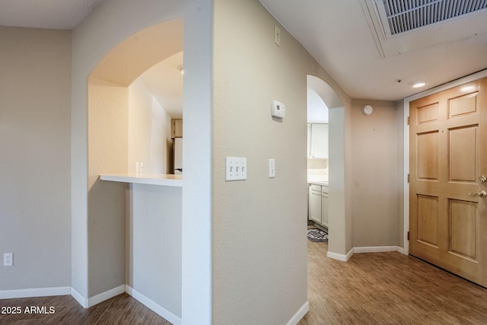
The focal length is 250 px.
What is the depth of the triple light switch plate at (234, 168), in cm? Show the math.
Edge pixels: (235, 157), (235, 180)
Actual size: about 11.6 cm
Size in the image = 180 - 157 = 23 px
Distance = focal length * actual size / size in the image = 250 * 11.6 / 23 = 126.1 cm
